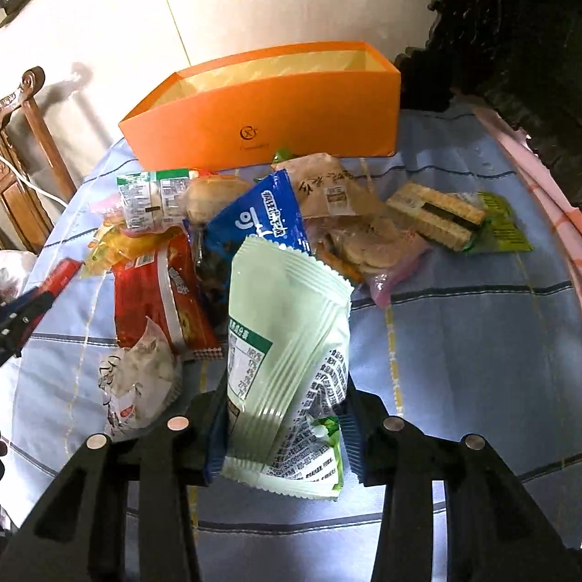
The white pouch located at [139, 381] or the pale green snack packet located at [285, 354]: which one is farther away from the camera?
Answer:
the white pouch
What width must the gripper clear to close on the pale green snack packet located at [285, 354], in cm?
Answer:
about 4.1 cm
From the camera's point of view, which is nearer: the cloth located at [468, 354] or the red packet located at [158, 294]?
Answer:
the cloth
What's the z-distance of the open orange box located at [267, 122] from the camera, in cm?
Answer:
about 26.8 cm
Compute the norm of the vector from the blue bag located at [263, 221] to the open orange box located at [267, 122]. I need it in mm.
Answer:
about 171 mm
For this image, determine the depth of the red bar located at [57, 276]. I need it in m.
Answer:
about 0.206 m
